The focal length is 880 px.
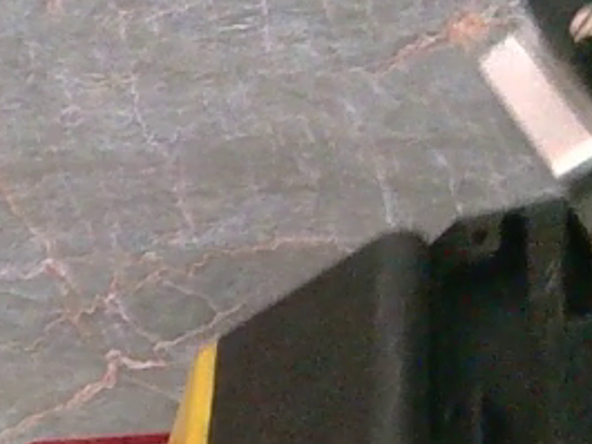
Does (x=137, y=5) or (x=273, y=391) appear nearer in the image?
(x=273, y=391)

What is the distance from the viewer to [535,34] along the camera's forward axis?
17.1 cm

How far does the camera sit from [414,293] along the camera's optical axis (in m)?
0.128

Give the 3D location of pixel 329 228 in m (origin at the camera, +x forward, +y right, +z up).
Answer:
(0.242, 0.008, -0.002)

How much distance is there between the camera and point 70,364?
20.5 cm

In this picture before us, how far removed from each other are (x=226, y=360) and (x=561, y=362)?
5.3 centimetres

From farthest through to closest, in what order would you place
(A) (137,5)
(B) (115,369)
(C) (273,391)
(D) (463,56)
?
(D) (463,56), (A) (137,5), (B) (115,369), (C) (273,391)

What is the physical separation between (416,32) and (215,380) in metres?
0.167

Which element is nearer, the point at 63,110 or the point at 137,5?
the point at 63,110

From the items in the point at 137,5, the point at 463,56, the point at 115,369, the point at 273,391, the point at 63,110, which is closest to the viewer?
the point at 273,391

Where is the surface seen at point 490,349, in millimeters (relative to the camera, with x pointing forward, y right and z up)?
(127, 27, -18)

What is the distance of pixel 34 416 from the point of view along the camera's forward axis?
0.197 meters

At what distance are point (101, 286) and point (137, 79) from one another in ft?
0.201

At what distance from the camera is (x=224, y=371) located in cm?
14.0

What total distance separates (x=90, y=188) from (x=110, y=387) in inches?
2.08

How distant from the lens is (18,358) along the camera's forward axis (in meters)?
0.202

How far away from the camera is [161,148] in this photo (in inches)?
9.29

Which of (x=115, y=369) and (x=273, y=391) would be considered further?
(x=115, y=369)

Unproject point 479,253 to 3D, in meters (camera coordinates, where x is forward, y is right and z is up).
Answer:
(0.130, 0.025, -0.005)

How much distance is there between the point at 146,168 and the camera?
0.232 meters

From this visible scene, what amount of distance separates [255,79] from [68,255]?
0.076m

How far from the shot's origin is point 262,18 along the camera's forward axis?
0.862ft
